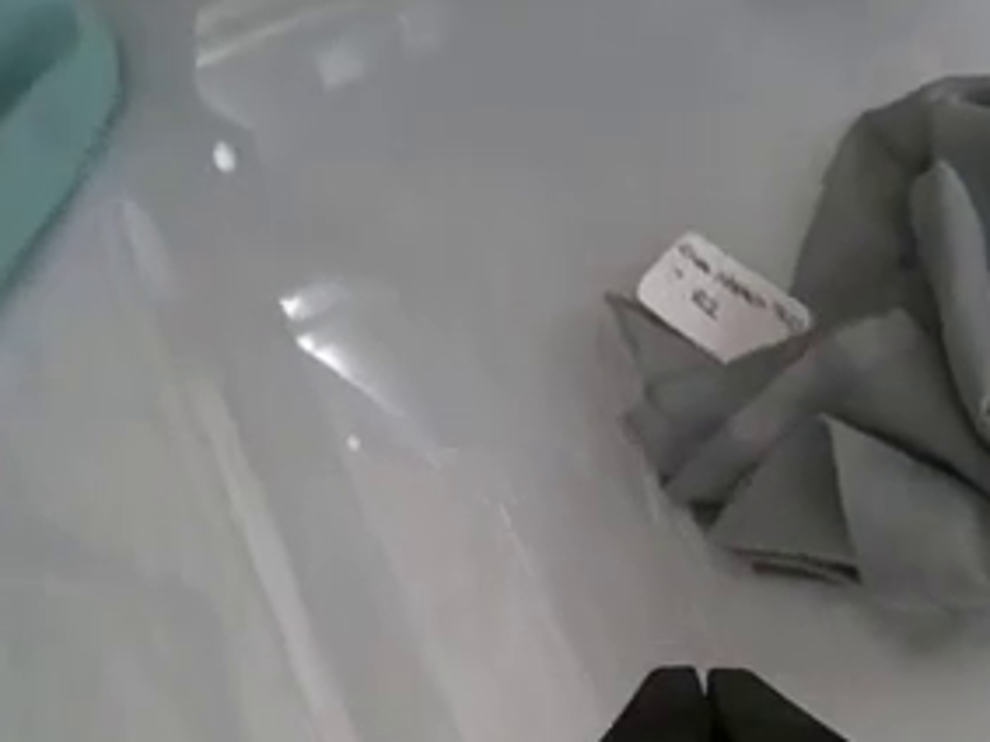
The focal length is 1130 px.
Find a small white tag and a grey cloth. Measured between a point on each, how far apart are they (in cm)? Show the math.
Small white tag: pixel (704, 292), depth ≈ 35.8 cm
Grey cloth: pixel (970, 453), depth ≈ 29.6 cm
Offset across the image ≈ 8.4 cm
Depth offset = 35.8 − 29.6 = 6.2 cm
Distance = √(offset across the image² + depth offset²) = √(8.4² + 6.2²) = 10.4 cm
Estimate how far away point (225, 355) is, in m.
0.379
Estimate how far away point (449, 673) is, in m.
0.344
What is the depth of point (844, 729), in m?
0.332
